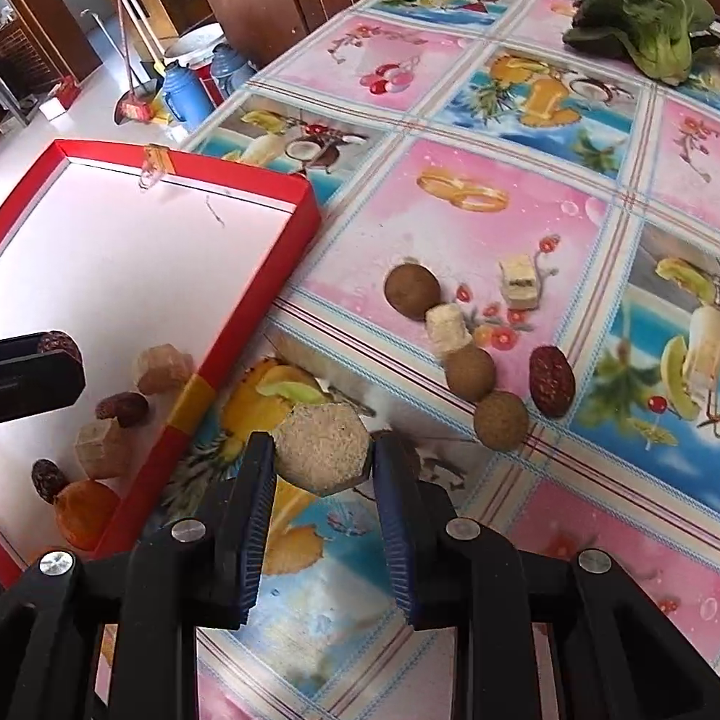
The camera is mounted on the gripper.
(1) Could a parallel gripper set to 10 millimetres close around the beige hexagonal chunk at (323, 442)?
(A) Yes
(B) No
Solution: B
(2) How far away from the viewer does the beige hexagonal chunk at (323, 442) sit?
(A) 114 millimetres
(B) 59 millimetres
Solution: A
